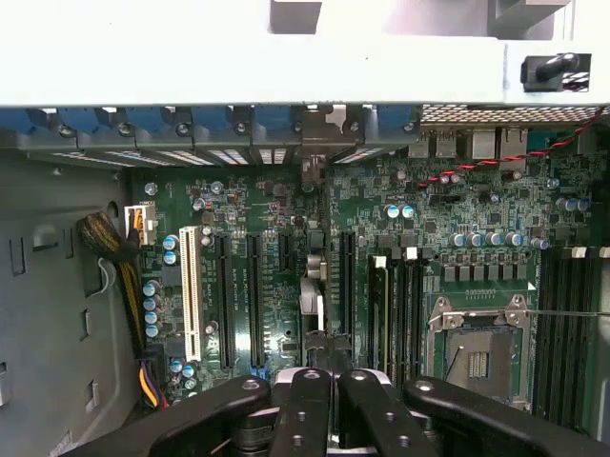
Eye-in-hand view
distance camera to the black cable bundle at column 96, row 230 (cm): 17.3
